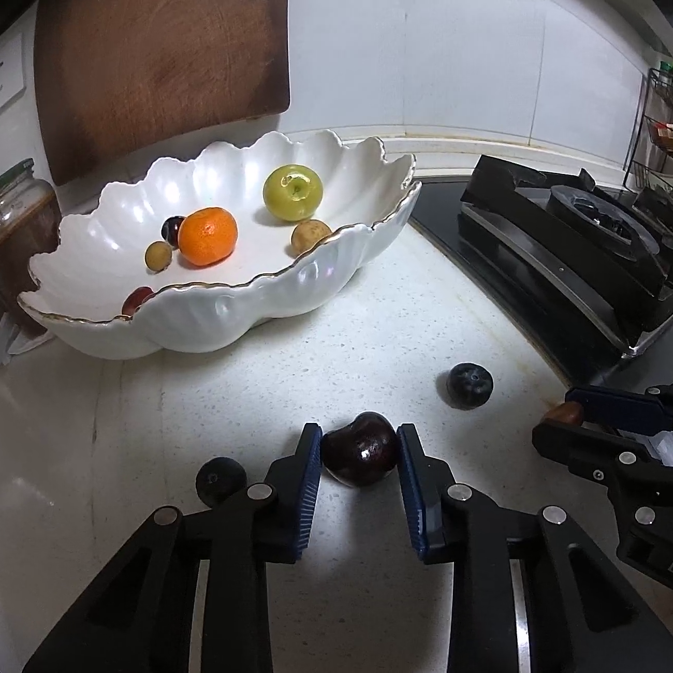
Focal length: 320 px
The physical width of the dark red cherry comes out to 2.9 cm.
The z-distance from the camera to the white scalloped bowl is 11.8 cm.
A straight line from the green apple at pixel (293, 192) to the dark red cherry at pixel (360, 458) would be 19.8 cm long.
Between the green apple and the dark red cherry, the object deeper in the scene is the green apple.
